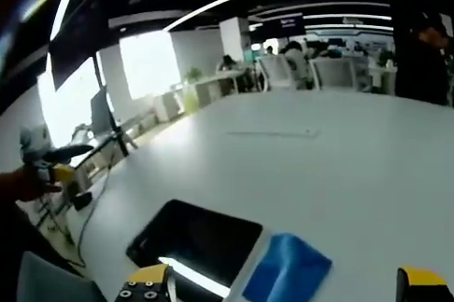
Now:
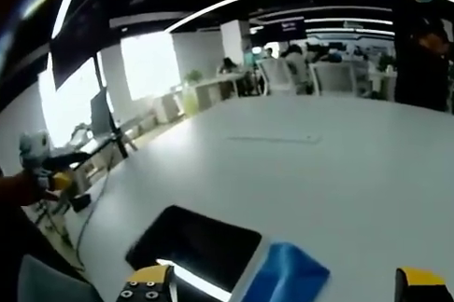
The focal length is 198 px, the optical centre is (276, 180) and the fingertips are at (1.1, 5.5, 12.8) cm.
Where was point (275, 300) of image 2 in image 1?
[276, 291]
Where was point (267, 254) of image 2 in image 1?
[268, 246]
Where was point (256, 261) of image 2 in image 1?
[257, 253]
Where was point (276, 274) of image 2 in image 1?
[277, 265]
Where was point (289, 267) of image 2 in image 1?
[291, 258]
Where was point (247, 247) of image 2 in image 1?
[248, 239]
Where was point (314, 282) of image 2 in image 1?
[316, 273]
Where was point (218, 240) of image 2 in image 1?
[218, 233]
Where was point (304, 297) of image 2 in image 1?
[305, 288]
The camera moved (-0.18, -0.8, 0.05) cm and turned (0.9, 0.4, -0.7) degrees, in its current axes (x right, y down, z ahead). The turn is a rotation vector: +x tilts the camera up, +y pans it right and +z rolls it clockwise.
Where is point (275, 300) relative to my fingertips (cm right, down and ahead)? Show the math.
In image 1: (276, 291)
Lens distortion: too large to triangulate
Estimated depth ≈ 18.7 cm
Right of the camera ≈ -0.2 cm
Down from the camera ≈ 13.1 cm
Offset = (right, down, depth) - fingertips = (-0.2, 13.1, 18.7) - (1.1, 5.5, 12.8) = (-1.3, 7.6, 5.9) cm
Would the fingertips close on that exact spot? no
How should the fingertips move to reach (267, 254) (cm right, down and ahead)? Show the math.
In image 1: (268, 246)
Lens distortion: small
Corrected for the turn = (268, 246) rotated by (-0.9, -0.4, 0.7) degrees = (266, 249)
Parallax in y = 249 - 254 = -5 px, too small to triangulate
Estimated depth ≈ 26.4 cm
Right of the camera ≈ -1.3 cm
Down from the camera ≈ 10.4 cm
Offset = (right, down, depth) - fingertips = (-1.3, 10.4, 26.4) - (1.1, 5.5, 12.8) = (-2.4, 4.9, 13.6) cm
Would the fingertips close on that exact spot? no
